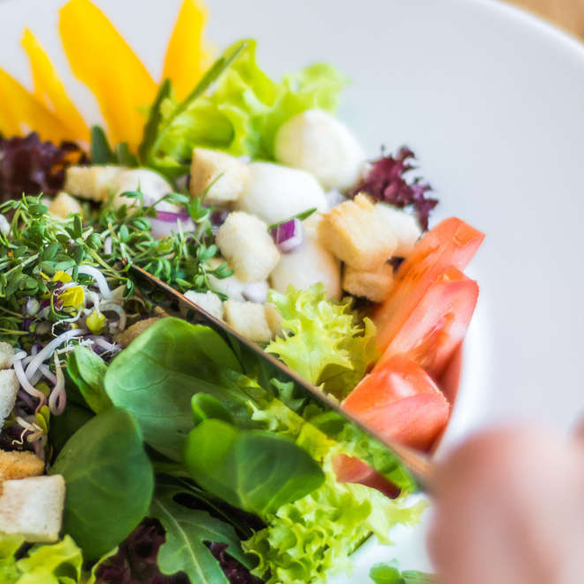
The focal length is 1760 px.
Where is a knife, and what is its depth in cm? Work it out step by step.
Position in the image: (281, 371)
Edges: (130, 267), (428, 475)
Size in the image = sqrt((428 - 130)^2 + (475 - 267)^2) = 363 px
True size: about 8.5 cm
Distance = focal length * true size / size in the image = 1760 * 8.5 / 363 = 41.2 cm
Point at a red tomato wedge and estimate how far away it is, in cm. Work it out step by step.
Position in the image: (425, 273)
Edges: (376, 348), (465, 224)
Size in the image = sqrt((465 - 376)^2 + (348 - 224)^2) = 153 px
True size: about 3.9 cm
Distance = focal length * true size / size in the image = 1760 * 3.9 / 153 = 44.9 cm
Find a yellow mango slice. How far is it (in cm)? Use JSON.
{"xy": [105, 67], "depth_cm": 50.1}
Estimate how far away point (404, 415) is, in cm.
41.8
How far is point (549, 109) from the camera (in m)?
0.50
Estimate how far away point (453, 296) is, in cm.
43.3
